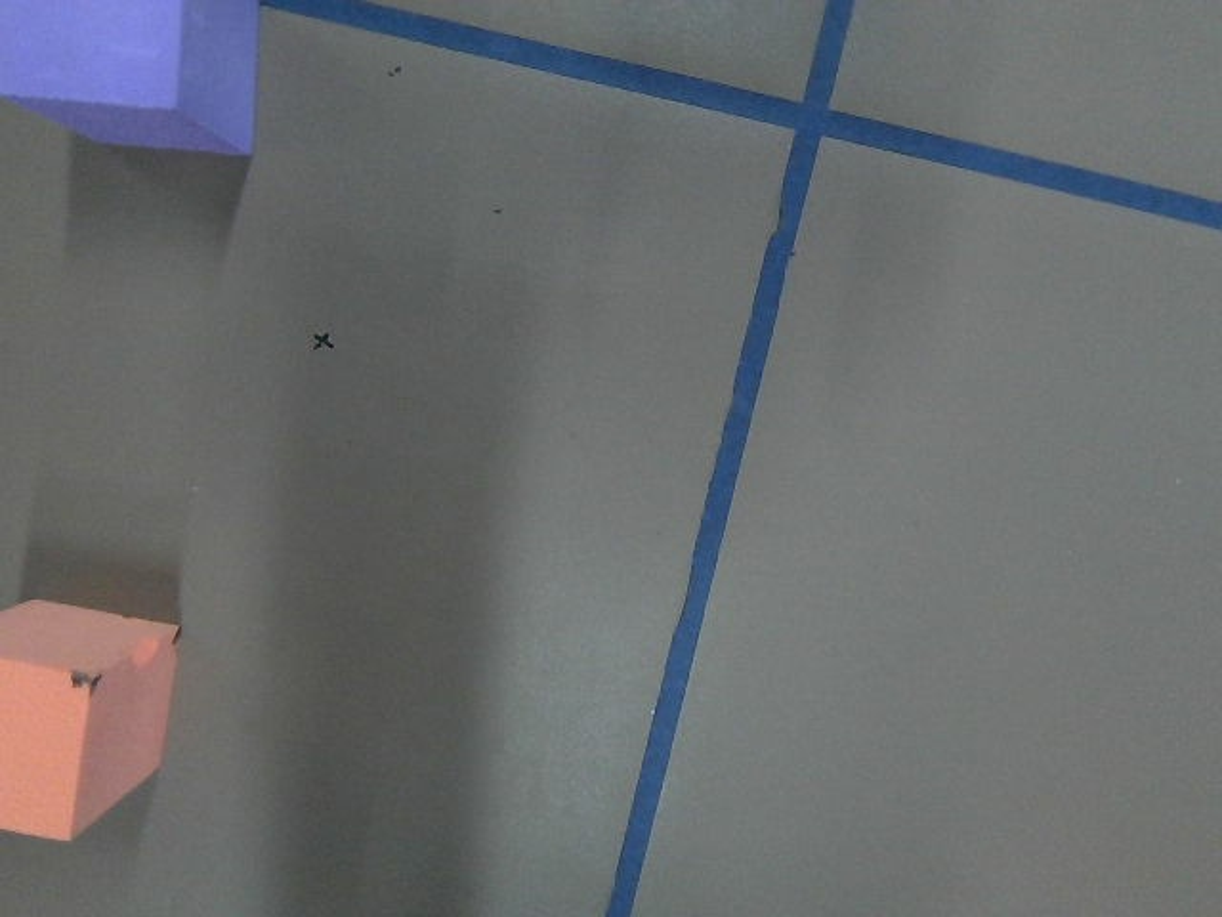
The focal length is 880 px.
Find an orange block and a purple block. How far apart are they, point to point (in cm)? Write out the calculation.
Orange block: pixel (67, 742), depth ≈ 29.3 cm
Purple block: pixel (134, 65), depth ≈ 27.7 cm
Offset across the image ≈ 22.1 cm
Depth offset = 29.3 - 27.7 = 1.6 cm
Distance = √(offset across the image² + depth offset²) = √(22.1² + 1.6²) = 22.2 cm
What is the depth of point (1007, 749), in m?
0.363
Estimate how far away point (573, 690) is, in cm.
35.9
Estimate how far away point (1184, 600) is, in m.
0.358
